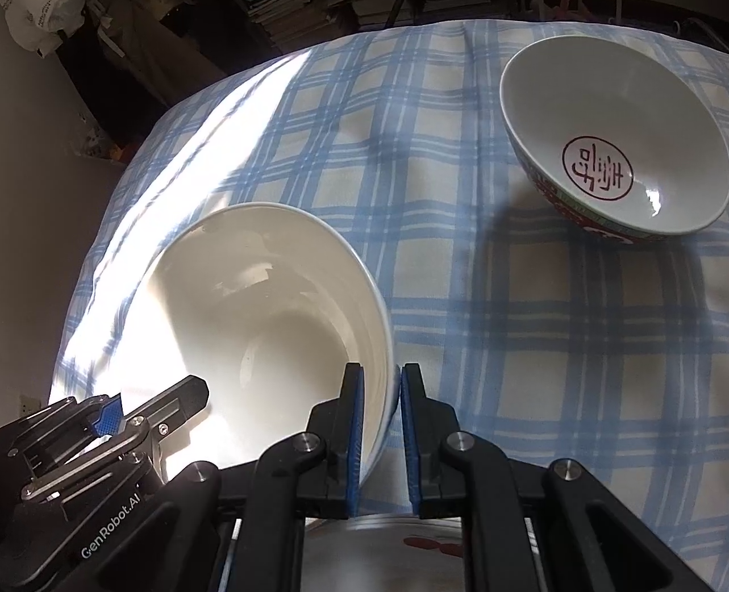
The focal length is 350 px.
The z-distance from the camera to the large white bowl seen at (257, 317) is 7.5 inches.
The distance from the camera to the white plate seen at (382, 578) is 4.9 inches.
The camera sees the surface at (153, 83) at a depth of 28.8 inches.
